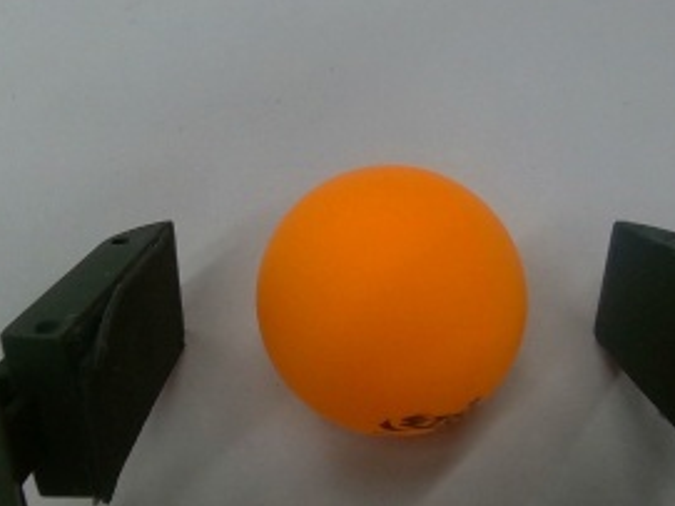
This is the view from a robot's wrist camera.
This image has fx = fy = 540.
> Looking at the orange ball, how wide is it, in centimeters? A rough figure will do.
4 centimeters.
